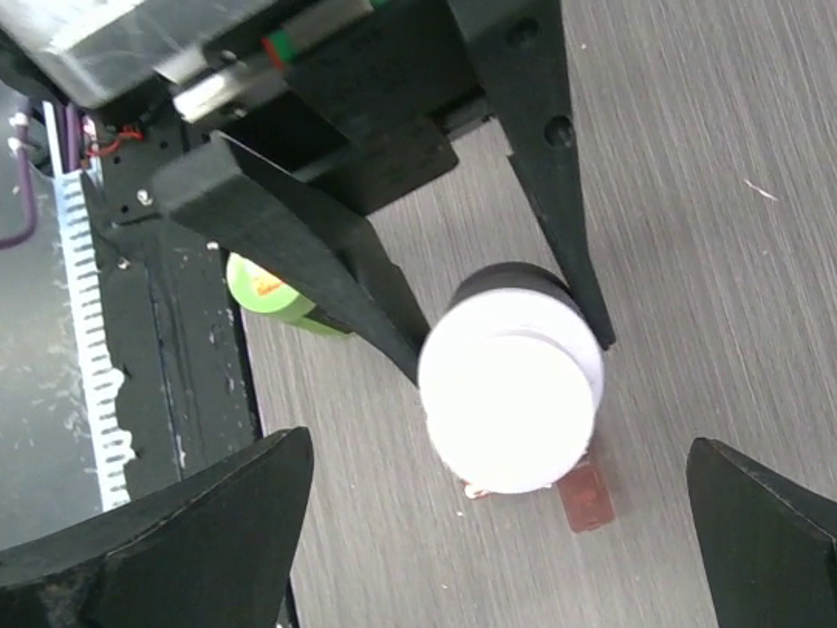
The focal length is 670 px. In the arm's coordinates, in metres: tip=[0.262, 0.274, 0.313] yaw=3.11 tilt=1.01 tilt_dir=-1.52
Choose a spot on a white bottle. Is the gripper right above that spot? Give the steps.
White bottle: at (509, 375)
Where the gripper would land: (497, 449)
Offset right in the picture ≈ 0.002 m
Offset up in the picture ≈ 0.017 m
Picture right, in the arm's axes = (cos(yaw), sin(yaw)) = (cos(3.11), sin(3.11)) = (-1.000, 0.032)
Picture up, in the arm's axes = (-sin(yaw), cos(yaw)) = (-0.032, -1.000)
Move = offset right × picture right + offset up × picture up = 0.002 × (-1.000, 0.032) + 0.017 × (-0.032, -1.000) = (-0.003, -0.017) m
New position = tip + move = (0.262, 0.274) + (-0.003, -0.017) = (0.259, 0.257) m
Distance to move = √((-0.003)² + (-0.017)²) = 0.017 m
Lined up (within 0.02 m)? 0.017 < 0.02, so yes
